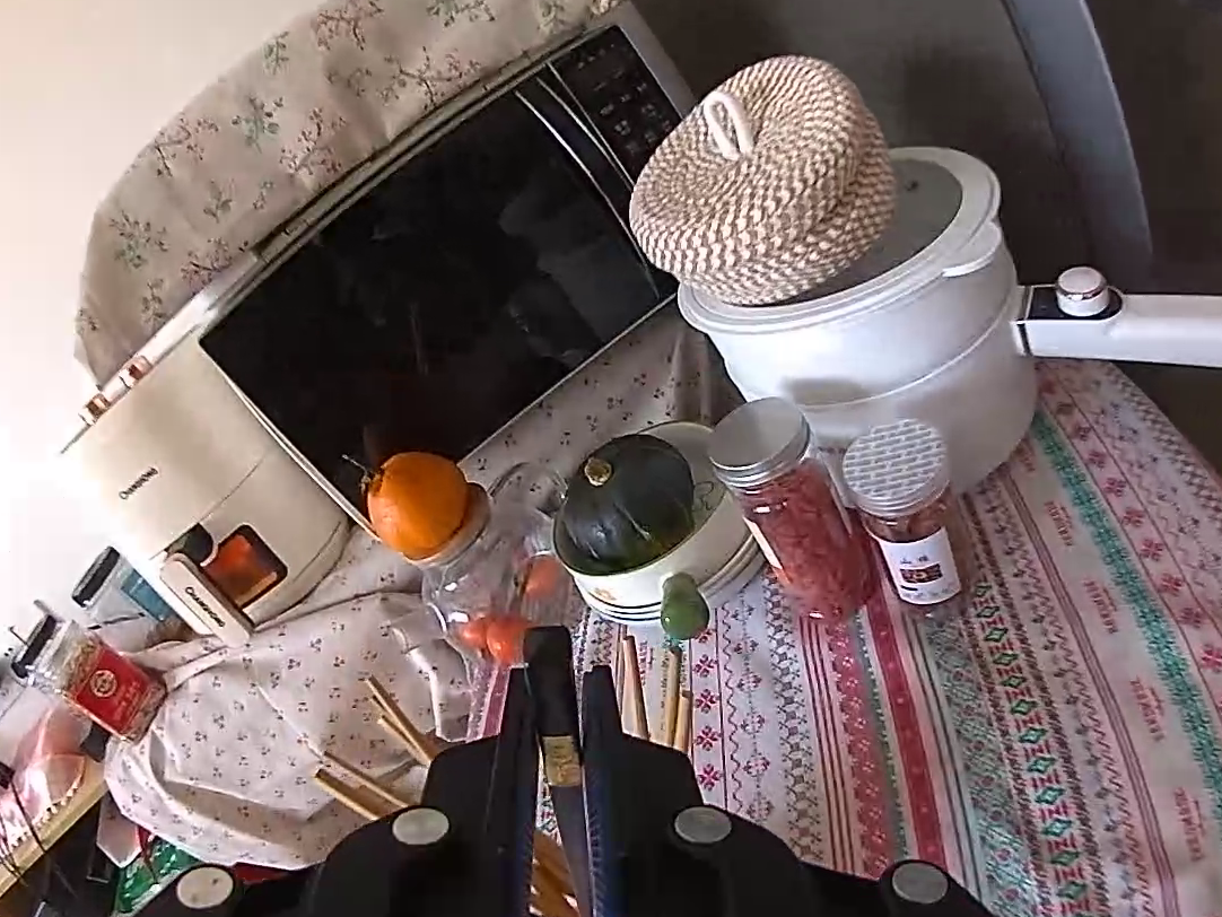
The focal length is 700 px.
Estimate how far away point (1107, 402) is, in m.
0.394
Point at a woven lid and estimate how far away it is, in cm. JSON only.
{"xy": [768, 190], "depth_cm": 32.8}
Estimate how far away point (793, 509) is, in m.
0.394
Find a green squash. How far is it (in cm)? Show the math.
Location: (629, 501)
Opposite edges: (560, 525), (693, 481)
Size in the image = √((693 - 560)² + (525 - 481)²) = 140 px
Actual size ≈ 10.6 cm
Depth = focal length · actual size / size in the image = 700 · 10.6 / 140 = 53.0 cm
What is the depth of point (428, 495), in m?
0.523
